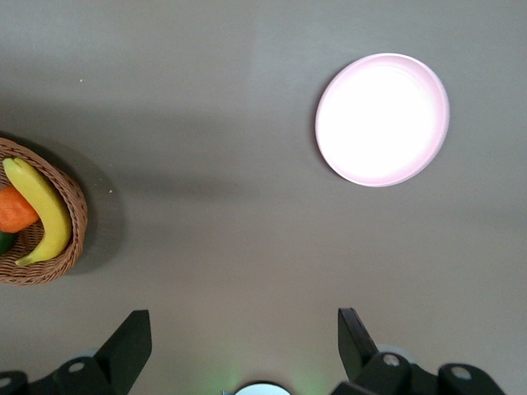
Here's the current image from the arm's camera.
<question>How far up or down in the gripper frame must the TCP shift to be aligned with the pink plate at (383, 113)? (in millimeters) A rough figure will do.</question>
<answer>153 millimeters up</answer>
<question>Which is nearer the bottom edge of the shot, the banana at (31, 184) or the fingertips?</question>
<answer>the fingertips</answer>
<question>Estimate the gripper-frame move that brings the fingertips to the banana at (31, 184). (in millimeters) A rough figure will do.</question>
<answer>326 millimeters to the left, then 46 millimeters up, then 305 millimeters forward</answer>
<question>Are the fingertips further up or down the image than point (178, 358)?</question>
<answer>up</answer>
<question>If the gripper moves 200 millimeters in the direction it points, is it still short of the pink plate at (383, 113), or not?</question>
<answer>yes</answer>
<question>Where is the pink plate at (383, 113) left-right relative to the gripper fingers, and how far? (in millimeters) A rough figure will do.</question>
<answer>195 millimeters to the right</answer>
